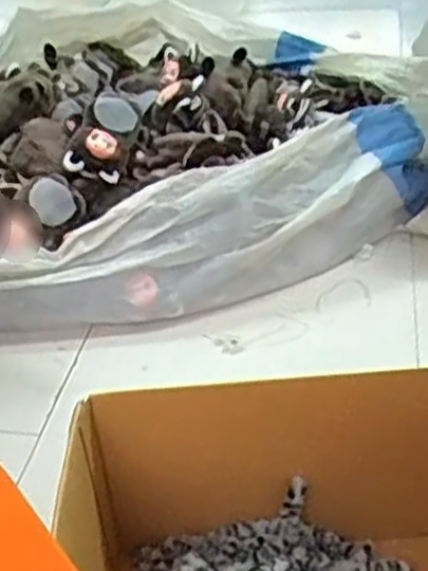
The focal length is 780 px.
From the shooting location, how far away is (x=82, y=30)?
196.3cm

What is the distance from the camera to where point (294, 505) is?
0.928 metres

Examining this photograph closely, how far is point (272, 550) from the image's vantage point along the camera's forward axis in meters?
0.902

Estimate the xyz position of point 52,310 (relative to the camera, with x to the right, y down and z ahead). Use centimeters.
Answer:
(-28.5, 4.5, 136.7)

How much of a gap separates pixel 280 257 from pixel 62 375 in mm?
456

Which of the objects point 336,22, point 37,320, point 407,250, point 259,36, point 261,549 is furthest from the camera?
point 336,22

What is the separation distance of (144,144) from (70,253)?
33.7 centimetres

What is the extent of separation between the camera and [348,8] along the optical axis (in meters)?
2.717

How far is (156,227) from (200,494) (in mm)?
545

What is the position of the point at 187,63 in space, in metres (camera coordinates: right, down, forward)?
(-0.059, -0.471, 1.752)

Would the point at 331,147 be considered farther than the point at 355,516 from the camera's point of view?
Yes

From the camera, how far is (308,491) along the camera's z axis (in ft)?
3.139

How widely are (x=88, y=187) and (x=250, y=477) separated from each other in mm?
781

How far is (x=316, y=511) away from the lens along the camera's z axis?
97.9cm

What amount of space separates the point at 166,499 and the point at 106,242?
537mm

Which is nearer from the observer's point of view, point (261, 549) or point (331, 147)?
point (261, 549)

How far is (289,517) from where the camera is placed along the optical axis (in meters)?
0.936

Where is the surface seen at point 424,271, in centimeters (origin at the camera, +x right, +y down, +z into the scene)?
(40.1, -2.4, 152.0)

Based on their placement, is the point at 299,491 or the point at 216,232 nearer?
the point at 299,491

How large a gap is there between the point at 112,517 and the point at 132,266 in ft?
1.795

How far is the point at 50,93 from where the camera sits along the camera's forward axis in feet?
5.290

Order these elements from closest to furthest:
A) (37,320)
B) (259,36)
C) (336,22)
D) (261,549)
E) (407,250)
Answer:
(261,549)
(37,320)
(407,250)
(259,36)
(336,22)

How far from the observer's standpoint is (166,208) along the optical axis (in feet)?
4.434
